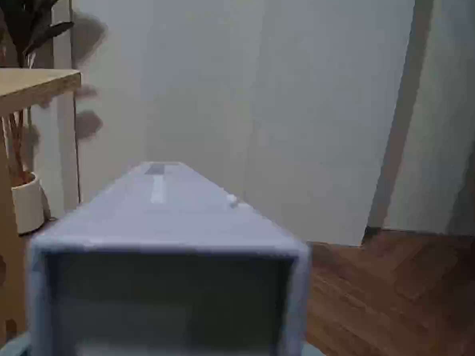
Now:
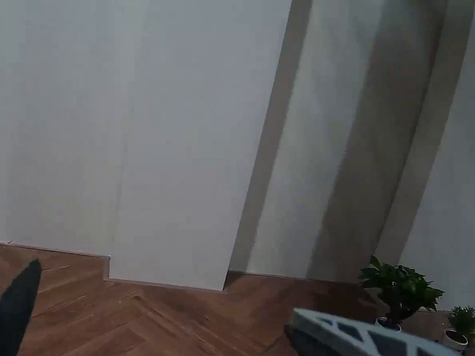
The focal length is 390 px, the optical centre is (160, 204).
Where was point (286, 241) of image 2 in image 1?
[427, 194]
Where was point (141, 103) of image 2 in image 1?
[273, 57]
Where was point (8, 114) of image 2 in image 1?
[139, 83]
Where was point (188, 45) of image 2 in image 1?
out of view
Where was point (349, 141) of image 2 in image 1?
out of view
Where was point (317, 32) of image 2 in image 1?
out of view
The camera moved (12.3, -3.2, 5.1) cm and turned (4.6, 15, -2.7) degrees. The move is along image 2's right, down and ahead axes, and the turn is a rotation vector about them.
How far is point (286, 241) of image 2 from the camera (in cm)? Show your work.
Match in image 1: (427, 194)
Lens distortion: too large to triangulate
Depth ≈ 183.7 cm
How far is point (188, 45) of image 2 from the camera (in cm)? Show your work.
Match in image 1: out of view, so can't triangulate
Depth ≈ 134.3 cm
